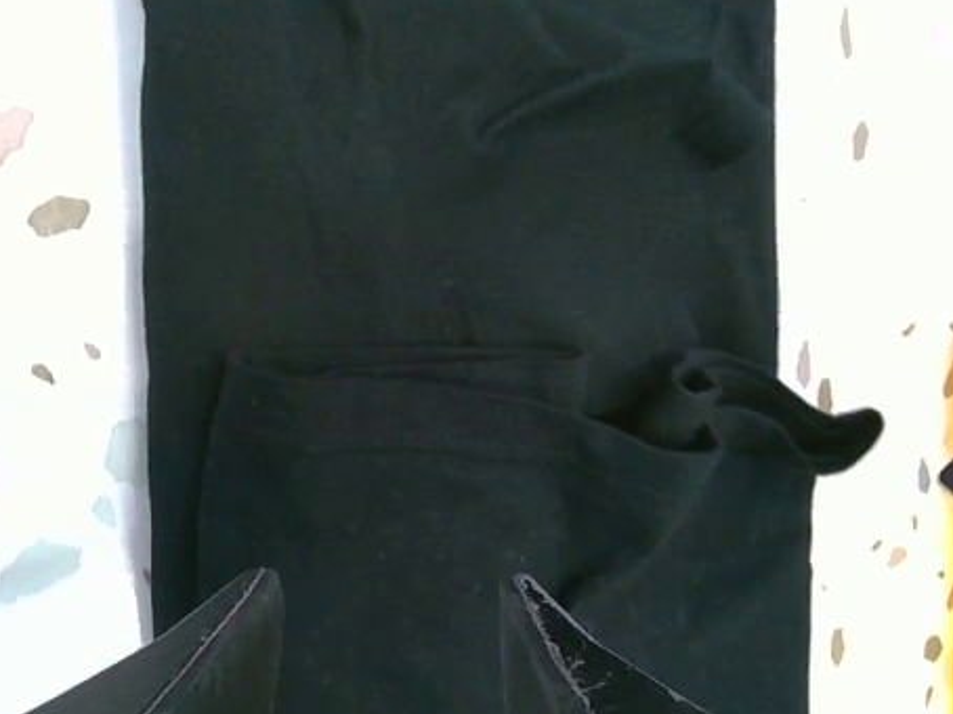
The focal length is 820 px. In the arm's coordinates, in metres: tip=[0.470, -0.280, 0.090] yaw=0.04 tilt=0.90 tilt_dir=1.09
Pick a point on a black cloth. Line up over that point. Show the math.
Black cloth: at (458, 181)
Going straight down, the gripper lands at: (254, 529)
Gap right in the picture ≈ 0.060 m
Gap up in the picture ≈ 0.092 m
Picture right, in the arm's axes = (cos(yaw), sin(yaw)) = (cos(0.04), sin(0.04)) = (0.999, 0.040)
Picture up, in the arm's axes = (-sin(yaw), cos(yaw)) = (-0.040, 0.999)
Move = gap right · picture right + gap up · picture up = 0.060 · (0.999, 0.040) + 0.092 · (-0.040, 0.999) = (0.056, 0.094) m
Goal = tip + move = (0.470, -0.280) + (0.056, 0.094) = (0.526, -0.186) m
Distance to move = √(0.056² + 0.094²) = 0.109 m
Lined up before the move (within 0.02 m)? 0.109 ≥ 0.02, so no
